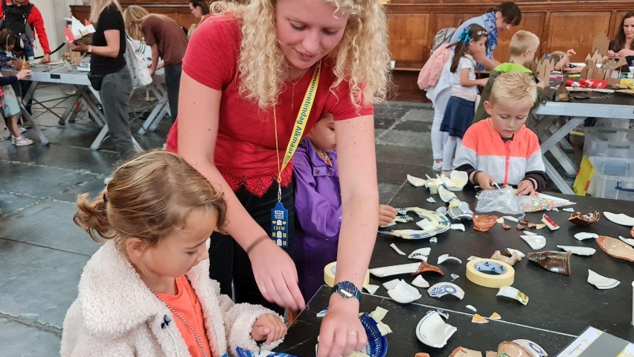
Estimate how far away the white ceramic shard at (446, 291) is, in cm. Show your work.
Opposite edges: (427, 289), (464, 292)
Actual size ≈ 9.9 cm
Size in pixels = sqrt((464 - 427)^2 + (292 - 289)^2) = 37 px
Focal length ≈ 530 px
Depth = focal length * actual size / size in pixels = 530 * 9.9 / 37 = 141.8 cm
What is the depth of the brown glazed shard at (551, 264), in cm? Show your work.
Opposite edges: (527, 258), (570, 263)
Actual size ≈ 13.0 cm
Size in pixels = sqrt((570 - 527)^2 + (263 - 258)^2) = 43 px
Depth = focal length * actual size / size in pixels = 530 * 13.0 / 43 = 160.2 cm
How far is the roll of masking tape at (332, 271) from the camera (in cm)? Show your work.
Opposite edges: (323, 274), (369, 274)
Actual size ≈ 13.1 cm
Size in pixels = 369 - 323 = 46 px
Depth = focal length * actual size / size in pixels = 530 * 13.1 / 46 = 150.9 cm
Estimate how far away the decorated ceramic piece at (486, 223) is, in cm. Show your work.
Opposite edges: (472, 220), (498, 220)
Actual size ≈ 9.1 cm
Size in pixels = 498 - 472 = 26 px
Depth = focal length * actual size / size in pixels = 530 * 9.1 / 26 = 185.5 cm
